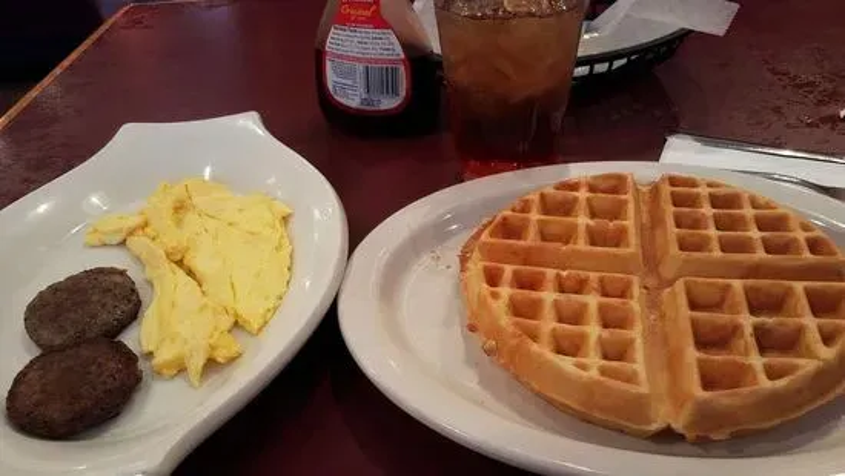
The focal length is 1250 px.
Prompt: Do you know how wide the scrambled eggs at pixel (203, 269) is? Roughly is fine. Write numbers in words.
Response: Eleven centimetres

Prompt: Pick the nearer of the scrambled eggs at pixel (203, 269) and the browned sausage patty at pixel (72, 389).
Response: The browned sausage patty

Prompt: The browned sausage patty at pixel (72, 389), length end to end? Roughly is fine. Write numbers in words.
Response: Seven centimetres

